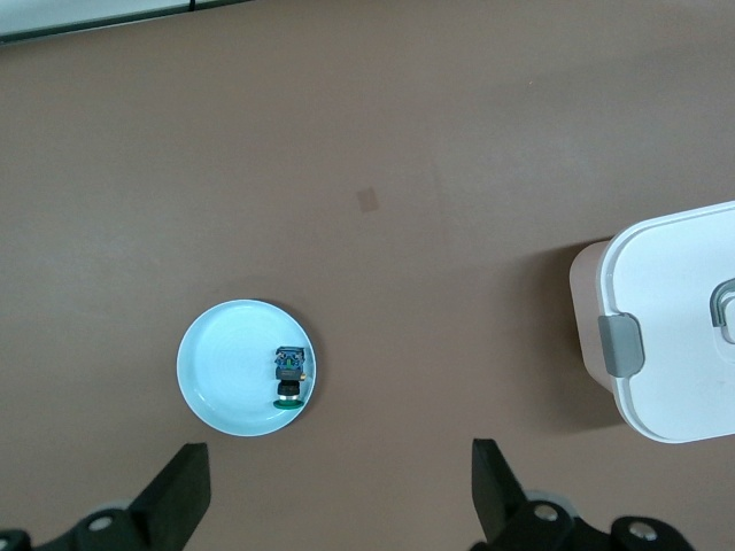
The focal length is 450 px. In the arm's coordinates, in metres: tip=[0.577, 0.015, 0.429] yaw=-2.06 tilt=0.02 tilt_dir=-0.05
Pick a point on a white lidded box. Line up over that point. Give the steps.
White lidded box: at (678, 323)
Going straight down, the gripper lands at: (366, 303)
Gap right in the picture ≈ 0.317 m
Gap up in the picture ≈ -0.007 m
Picture right, in the arm's axes = (cos(yaw), sin(yaw)) = (cos(-2.06), sin(-2.06)) = (-0.470, -0.883)
Picture up, in the arm's axes = (-sin(yaw), cos(yaw)) = (0.883, -0.470)
Move = gap right × picture right + gap up × picture up = 0.317 × (-0.470, -0.883) + (-0.007) × (0.883, -0.470) = (-0.155, -0.277) m
New position = tip + move = (0.577, 0.015) + (-0.155, -0.277) = (0.422, -0.262) m
Length of the move = √((-0.155)² + (-0.277)²) = 0.317 m
Lined up before the move (within 0.02 m)? 0.317 ≥ 0.02, so no
